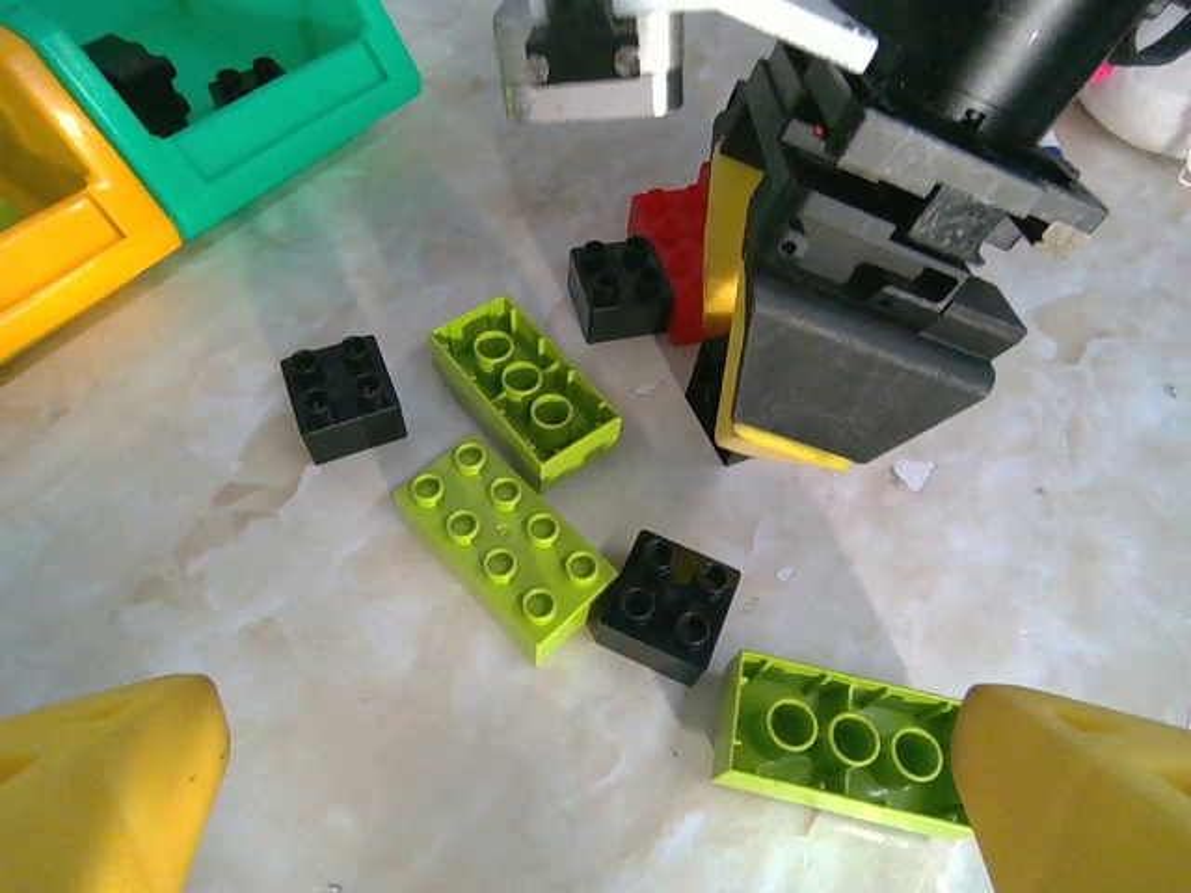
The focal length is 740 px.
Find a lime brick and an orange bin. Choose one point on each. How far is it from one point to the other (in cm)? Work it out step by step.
Lime brick: pixel (523, 562), depth ≈ 20.6 cm
Orange bin: pixel (84, 227), depth ≈ 23.1 cm
Difference across the image ≈ 17.5 cm
Depth difference = 23.1 − 20.6 = 2.5 cm
Total distance = √(difference across the image² + depth difference²) = √(17.5² + 2.5²) = 17.7 cm
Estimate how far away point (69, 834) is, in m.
0.07
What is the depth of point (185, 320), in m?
0.27
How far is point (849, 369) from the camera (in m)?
0.16
